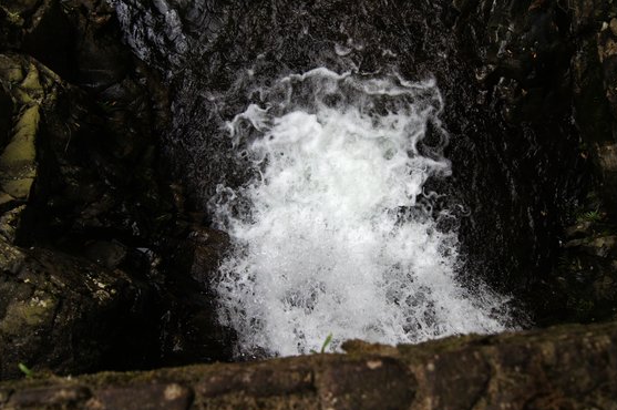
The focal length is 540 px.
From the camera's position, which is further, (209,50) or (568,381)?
(209,50)

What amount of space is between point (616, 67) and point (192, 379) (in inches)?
192

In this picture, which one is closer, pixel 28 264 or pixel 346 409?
pixel 346 409

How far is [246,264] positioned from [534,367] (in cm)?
368

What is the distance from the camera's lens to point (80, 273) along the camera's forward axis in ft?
14.9

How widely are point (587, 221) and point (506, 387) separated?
373 centimetres

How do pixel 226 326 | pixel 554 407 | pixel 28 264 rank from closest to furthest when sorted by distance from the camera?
pixel 554 407 < pixel 28 264 < pixel 226 326

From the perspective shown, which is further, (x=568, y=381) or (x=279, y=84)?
(x=279, y=84)

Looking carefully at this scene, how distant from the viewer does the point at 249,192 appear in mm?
5913

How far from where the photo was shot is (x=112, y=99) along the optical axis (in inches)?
238

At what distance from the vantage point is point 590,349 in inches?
94.3

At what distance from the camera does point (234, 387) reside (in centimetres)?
244

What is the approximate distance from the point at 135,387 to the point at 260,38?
474cm

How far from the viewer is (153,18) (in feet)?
21.4

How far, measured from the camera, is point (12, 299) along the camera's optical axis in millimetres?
4117

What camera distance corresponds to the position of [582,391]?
236cm

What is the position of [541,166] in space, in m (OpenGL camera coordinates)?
(2.52, 0.41, -5.71)

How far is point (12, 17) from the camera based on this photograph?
5329 millimetres

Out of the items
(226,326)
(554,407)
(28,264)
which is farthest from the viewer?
(226,326)

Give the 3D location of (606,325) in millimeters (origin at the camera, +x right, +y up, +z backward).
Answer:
(1405, -566, -2502)

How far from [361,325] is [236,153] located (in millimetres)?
2312

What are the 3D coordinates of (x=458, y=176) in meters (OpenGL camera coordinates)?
(1.62, 0.31, -5.75)

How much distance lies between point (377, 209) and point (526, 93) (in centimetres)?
208
